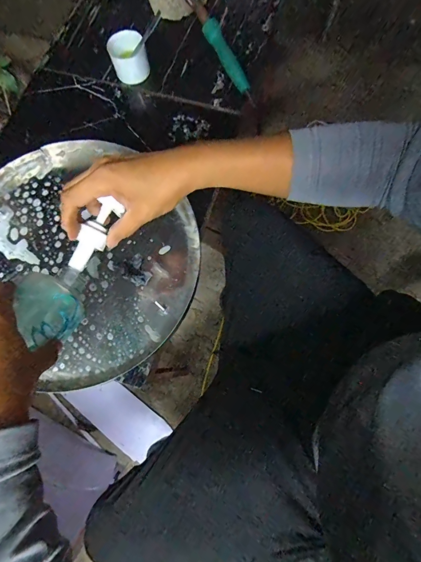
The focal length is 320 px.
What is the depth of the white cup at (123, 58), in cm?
57.1
